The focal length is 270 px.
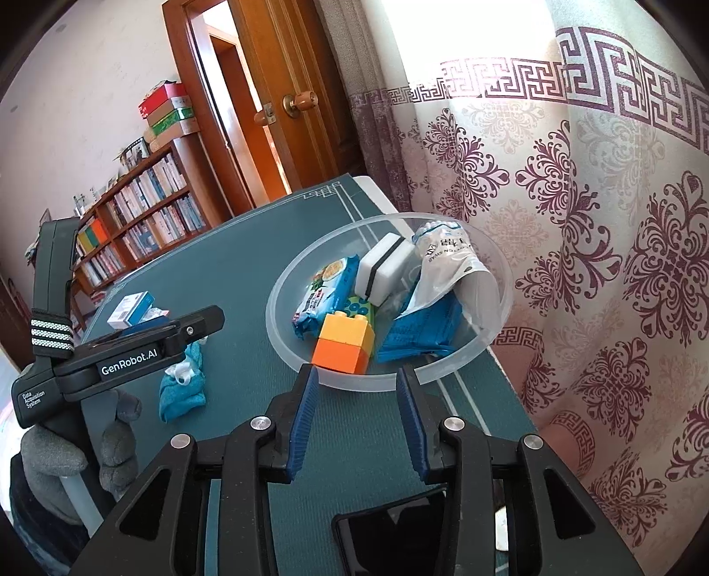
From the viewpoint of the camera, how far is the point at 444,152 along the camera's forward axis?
19.56 inches

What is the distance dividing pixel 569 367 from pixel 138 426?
0.450 meters

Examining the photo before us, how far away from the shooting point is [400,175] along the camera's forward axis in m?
0.824

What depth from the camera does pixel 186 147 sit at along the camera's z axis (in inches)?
39.44

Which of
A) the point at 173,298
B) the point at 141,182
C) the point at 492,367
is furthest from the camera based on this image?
the point at 141,182

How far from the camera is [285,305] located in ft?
0.864

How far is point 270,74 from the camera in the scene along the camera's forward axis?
473 millimetres

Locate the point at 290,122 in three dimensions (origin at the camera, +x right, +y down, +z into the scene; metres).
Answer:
(-0.167, -0.454, 0.576)

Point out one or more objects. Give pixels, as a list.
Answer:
- clear plastic bowl [288,350]

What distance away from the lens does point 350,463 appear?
0.160m

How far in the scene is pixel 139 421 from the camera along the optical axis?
0.721ft

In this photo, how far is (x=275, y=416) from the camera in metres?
0.079

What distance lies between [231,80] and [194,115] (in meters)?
0.393

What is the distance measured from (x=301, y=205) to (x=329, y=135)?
0.418m

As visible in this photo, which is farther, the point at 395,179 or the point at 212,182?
the point at 212,182

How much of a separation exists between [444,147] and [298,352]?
20.21 inches

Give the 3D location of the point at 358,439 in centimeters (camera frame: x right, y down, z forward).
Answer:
(0.2, 9.7, 17.2)

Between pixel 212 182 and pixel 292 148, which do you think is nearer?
pixel 292 148
